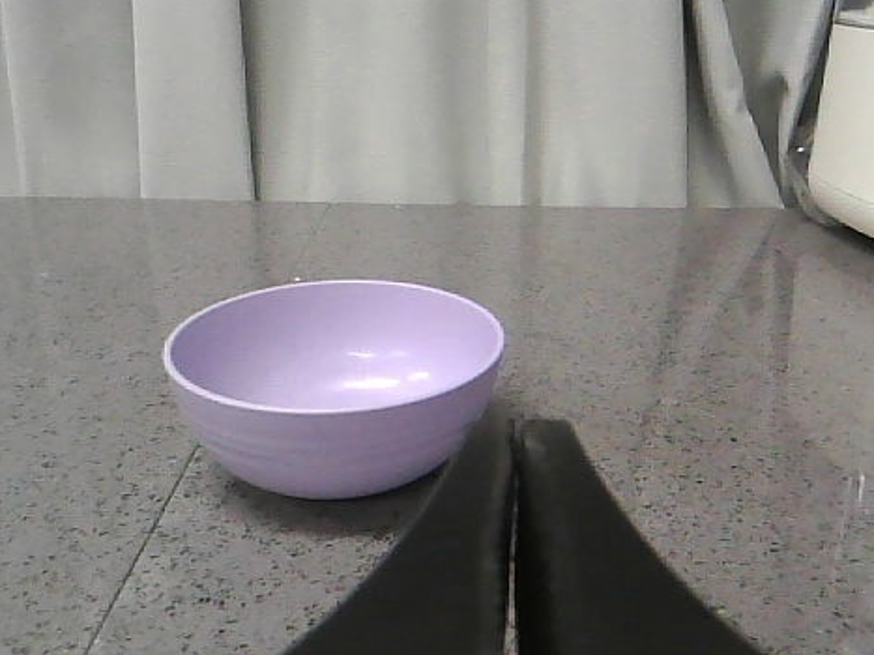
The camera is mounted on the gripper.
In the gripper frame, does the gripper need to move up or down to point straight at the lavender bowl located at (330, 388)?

Down.

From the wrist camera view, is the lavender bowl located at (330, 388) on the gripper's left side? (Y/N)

Y.

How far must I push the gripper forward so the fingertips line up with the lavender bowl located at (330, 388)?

10.9in.

